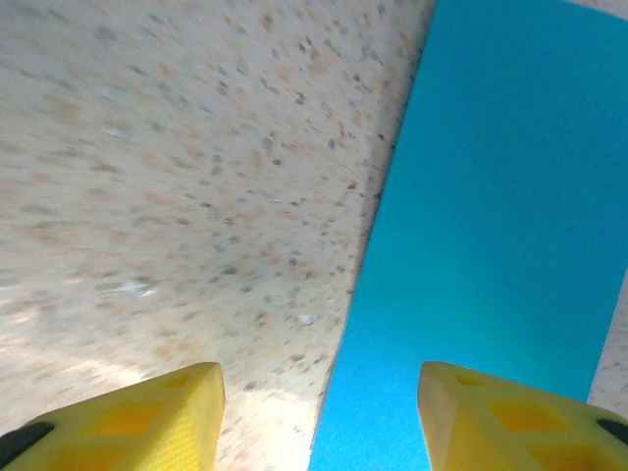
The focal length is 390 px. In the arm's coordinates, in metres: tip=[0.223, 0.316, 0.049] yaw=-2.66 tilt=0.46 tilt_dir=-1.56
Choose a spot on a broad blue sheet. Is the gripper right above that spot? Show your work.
Broad blue sheet: at (494, 267)
Going straight down, the gripper lands at: (296, 337)
Offset right in the image: about 0.072 m
Offset up in the image: about 0.021 m
Image right, in the arm's axes = (cos(yaw), sin(yaw)) = (cos(-2.66), sin(-2.66)) = (-0.886, -0.463)
Image up, in the arm's axes = (-sin(yaw), cos(yaw)) = (0.463, -0.886)
Move = offset right * image right + offset up * image up = 0.072 * (-0.886, -0.463) + 0.021 * (0.463, -0.886) = (-0.054, -0.052) m
Goal = tip + move = (0.223, 0.316) + (-0.054, -0.052) = (0.169, 0.264) m
Distance to move = sqrt((-0.054)^2 + (-0.052)^2) = 0.075 m
Lined up (within 0.02 m)? 0.075 >= 0.02, so no
